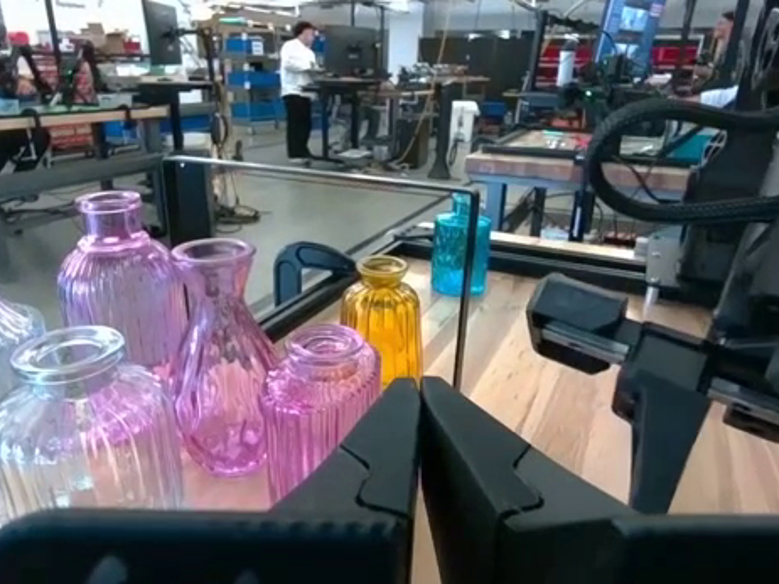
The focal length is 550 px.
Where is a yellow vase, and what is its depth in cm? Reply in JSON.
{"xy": [381, 311], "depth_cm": 37.0}
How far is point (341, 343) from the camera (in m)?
0.238
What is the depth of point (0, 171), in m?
3.255
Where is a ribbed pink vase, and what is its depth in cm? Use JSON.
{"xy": [322, 387], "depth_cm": 22.0}
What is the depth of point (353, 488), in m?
0.063
